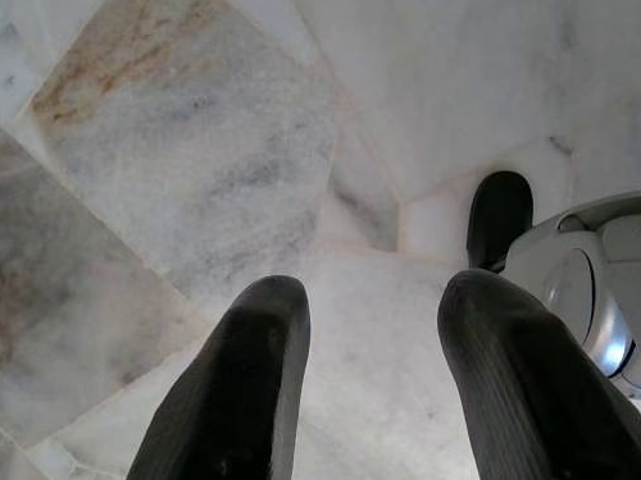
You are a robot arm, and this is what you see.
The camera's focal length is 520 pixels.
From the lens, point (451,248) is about 64.5 cm away.
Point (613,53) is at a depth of 62.0 cm.
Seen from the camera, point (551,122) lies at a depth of 62.2 cm.
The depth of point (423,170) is 64.5 cm.
